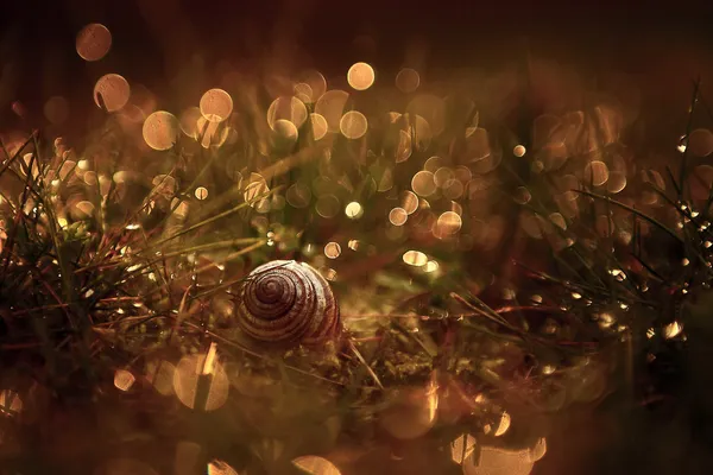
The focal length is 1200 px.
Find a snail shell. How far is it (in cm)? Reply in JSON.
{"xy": [288, 304], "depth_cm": 23.5}
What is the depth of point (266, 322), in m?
0.236
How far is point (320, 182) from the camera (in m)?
0.314
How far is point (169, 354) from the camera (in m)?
0.232
